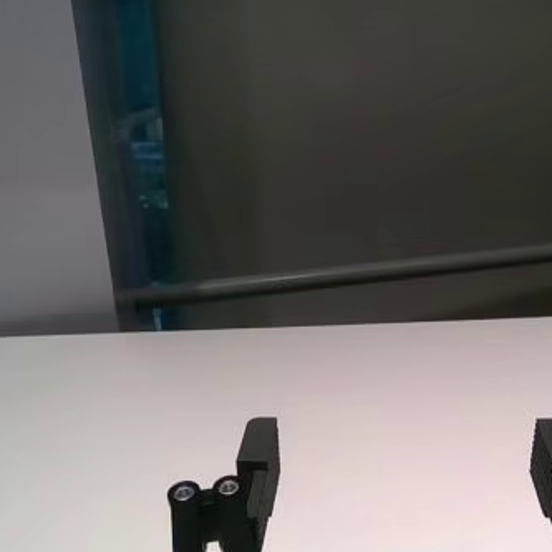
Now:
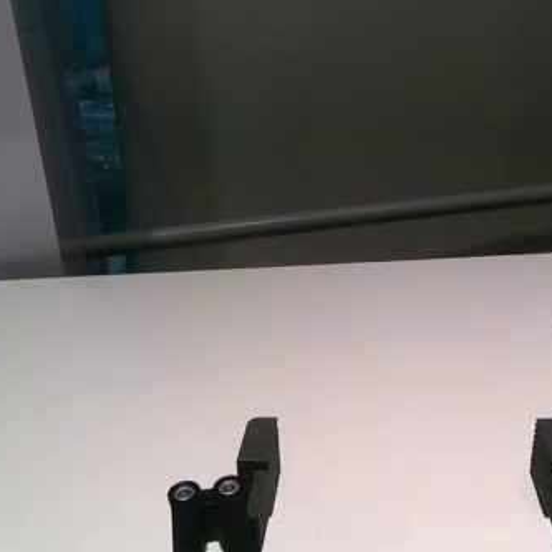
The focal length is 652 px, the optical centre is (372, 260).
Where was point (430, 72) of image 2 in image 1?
[471, 127]
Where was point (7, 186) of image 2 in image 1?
[69, 241]
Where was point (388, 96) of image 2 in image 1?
[430, 151]
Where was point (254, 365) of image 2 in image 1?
[305, 427]
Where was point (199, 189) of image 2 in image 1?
[243, 239]
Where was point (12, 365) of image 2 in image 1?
[71, 420]
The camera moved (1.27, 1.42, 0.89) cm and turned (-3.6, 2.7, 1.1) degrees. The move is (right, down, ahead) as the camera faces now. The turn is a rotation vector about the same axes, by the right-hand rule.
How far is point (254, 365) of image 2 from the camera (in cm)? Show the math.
Same point in image 1: (305, 427)
Lens distortion: small
Without the rotation = (305, 427) rotated by (3.6, -2.7, -1.1) degrees = (278, 386)
Disparity in x = 278 - 254 = 24 px
Pixels from centre = 278 - 372 = -94 px
Depth = (focal length × move right - pixels from centre × move ahead) / disparity = (652 × 1.27 - (-94) × 0.89) / 24 = (828.04 - (-83.66)) / 24 = 911.7 / 24 = 38.0 cm
